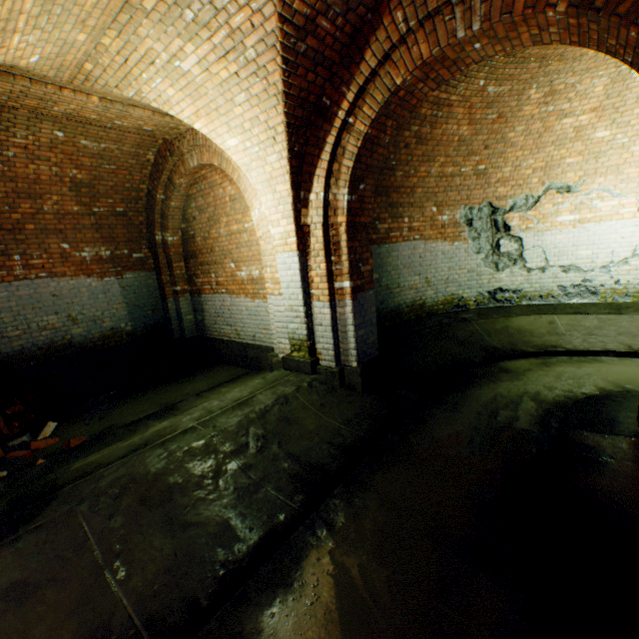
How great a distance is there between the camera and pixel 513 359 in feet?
19.6

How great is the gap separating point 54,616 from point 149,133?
664cm

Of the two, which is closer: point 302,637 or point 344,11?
point 302,637

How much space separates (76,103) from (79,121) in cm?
64

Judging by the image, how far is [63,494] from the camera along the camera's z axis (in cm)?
276

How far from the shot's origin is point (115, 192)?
6770 millimetres

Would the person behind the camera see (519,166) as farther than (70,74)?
Yes

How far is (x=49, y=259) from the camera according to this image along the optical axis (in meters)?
6.34

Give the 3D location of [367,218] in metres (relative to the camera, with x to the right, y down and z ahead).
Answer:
(0.72, -1.51, 4.75)

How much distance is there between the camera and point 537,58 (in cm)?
463

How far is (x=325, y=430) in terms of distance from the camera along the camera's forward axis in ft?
12.8

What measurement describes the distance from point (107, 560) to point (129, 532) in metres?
0.21

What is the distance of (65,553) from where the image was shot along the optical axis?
2.33 metres

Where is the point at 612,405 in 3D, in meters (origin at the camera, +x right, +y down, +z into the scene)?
(3.56, 1.05, 3.88)

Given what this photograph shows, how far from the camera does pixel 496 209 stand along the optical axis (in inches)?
271

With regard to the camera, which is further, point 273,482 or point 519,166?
point 519,166

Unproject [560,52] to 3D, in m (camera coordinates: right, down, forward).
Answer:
(3.42, -3.79, 4.53)

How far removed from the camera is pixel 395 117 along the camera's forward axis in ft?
13.3

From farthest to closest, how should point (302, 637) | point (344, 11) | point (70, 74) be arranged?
point (70, 74) → point (344, 11) → point (302, 637)

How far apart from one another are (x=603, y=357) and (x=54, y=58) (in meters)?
9.07

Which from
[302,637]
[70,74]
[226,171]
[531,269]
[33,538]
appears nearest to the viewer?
[302,637]

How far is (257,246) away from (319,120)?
2.56 meters

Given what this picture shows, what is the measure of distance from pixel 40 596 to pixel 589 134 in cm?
940
